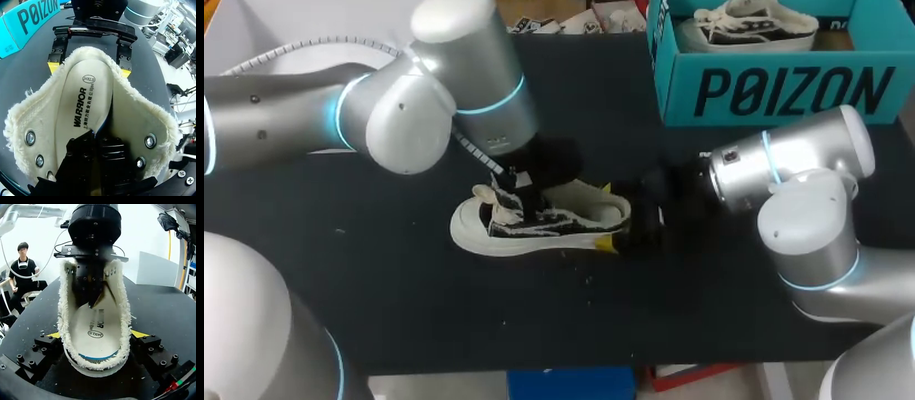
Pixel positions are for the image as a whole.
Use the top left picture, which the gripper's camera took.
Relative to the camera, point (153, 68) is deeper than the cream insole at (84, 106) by 77 millimetres.
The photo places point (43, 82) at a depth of 132 millimetres.
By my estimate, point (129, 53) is 115 millimetres from the camera.
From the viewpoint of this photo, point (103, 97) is 108 millimetres away.
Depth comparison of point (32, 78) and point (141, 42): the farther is point (141, 42).
